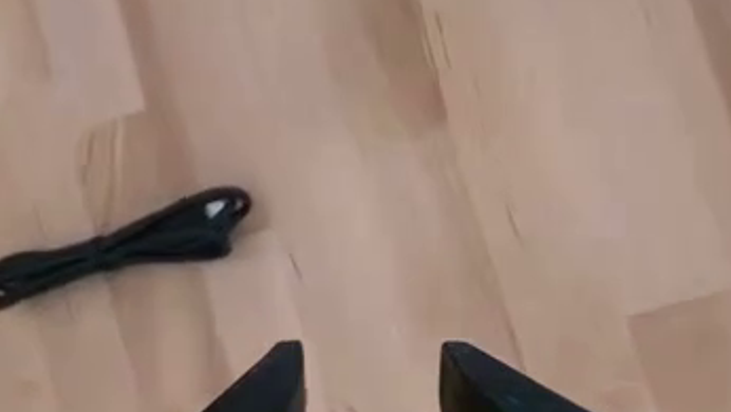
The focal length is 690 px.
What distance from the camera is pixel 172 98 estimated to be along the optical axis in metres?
0.342

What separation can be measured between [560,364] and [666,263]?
6.2cm

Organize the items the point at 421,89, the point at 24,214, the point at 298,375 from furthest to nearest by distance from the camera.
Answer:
the point at 24,214, the point at 421,89, the point at 298,375

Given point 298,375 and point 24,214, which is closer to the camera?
point 298,375

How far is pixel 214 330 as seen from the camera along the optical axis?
328 mm

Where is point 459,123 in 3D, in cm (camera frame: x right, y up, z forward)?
(4.2, 3.7, 31.9)

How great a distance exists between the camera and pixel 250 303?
1.070 feet

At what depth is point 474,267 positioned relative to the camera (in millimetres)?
312

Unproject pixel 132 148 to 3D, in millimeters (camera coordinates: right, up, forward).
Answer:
(-120, 29, 343)

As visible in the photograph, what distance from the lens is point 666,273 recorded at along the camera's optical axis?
299mm

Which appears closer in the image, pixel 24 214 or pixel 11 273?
pixel 11 273

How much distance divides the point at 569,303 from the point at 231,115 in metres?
0.181

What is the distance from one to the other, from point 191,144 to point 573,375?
210 millimetres

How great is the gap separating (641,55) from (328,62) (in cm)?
13.9

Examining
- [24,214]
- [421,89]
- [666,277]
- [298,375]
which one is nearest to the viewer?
[298,375]

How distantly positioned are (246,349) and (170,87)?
13.7 centimetres

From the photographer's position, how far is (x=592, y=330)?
30.2 centimetres

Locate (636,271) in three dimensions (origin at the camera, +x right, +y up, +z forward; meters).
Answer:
(0.116, -0.029, 0.301)

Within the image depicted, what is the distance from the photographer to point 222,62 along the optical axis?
0.340m

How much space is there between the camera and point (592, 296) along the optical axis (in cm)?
30.3

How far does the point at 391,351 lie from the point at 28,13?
0.861ft

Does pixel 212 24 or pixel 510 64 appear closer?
pixel 510 64

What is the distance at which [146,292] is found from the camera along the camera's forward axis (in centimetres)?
33.5
